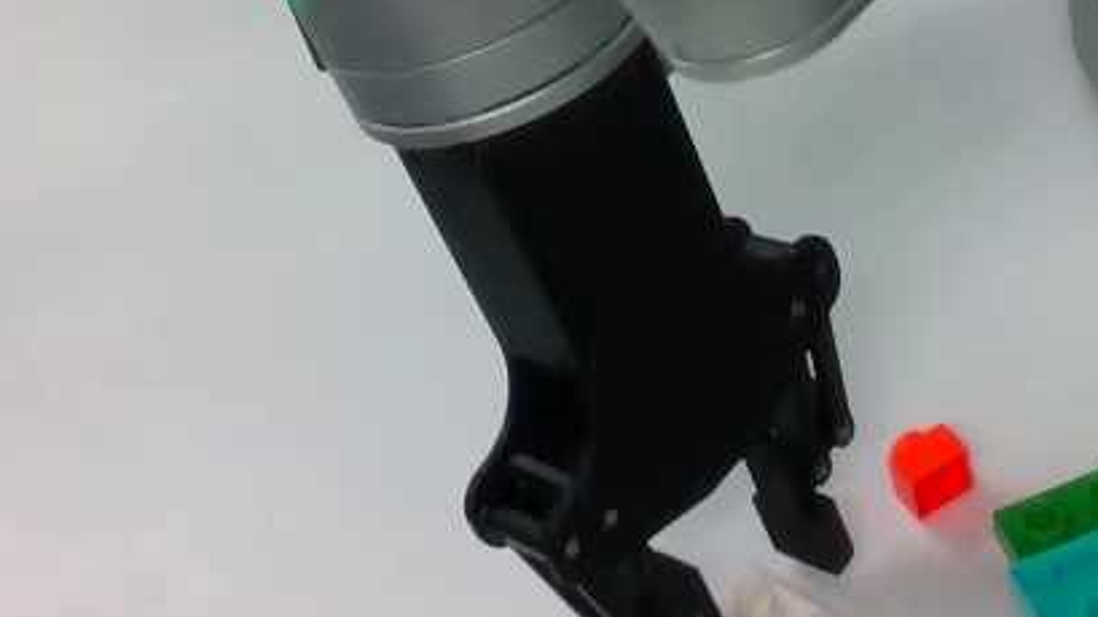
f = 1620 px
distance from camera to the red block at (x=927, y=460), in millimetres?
I'd estimate 364 millimetres.
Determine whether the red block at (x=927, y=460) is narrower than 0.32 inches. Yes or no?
no
